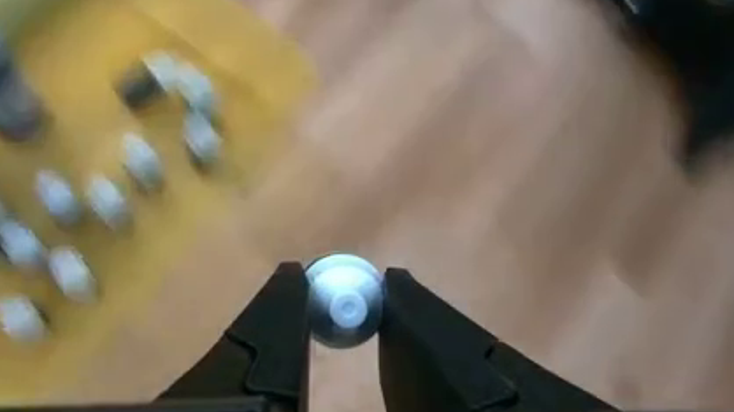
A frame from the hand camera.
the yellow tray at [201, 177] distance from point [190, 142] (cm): 2.3
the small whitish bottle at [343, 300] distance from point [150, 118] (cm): 29.7
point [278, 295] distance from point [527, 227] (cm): 33.3
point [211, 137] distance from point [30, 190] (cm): 11.3
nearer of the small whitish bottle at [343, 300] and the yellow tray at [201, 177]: small whitish bottle
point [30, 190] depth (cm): 32.1
